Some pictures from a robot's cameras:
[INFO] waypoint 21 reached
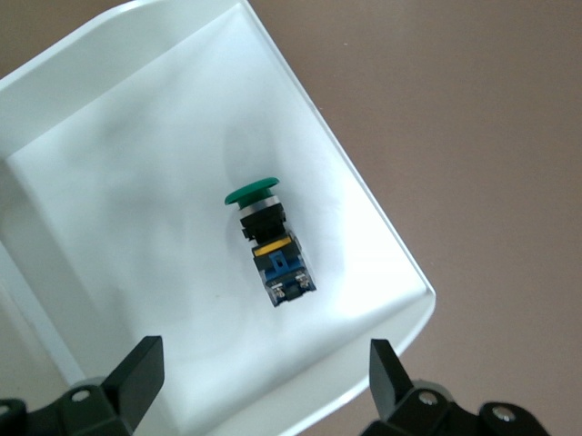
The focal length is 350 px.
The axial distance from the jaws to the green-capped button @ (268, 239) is 6.7 centimeters.
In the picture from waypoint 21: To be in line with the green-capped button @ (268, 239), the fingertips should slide 0.4 centimeters to the left.
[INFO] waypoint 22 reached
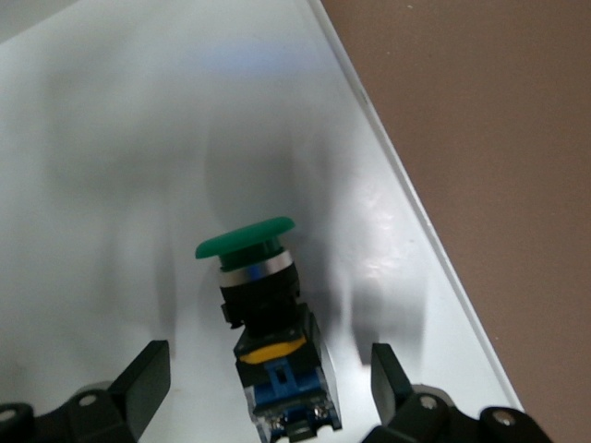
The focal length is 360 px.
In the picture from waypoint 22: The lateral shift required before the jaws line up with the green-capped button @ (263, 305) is 0.2 centimeters to the left.
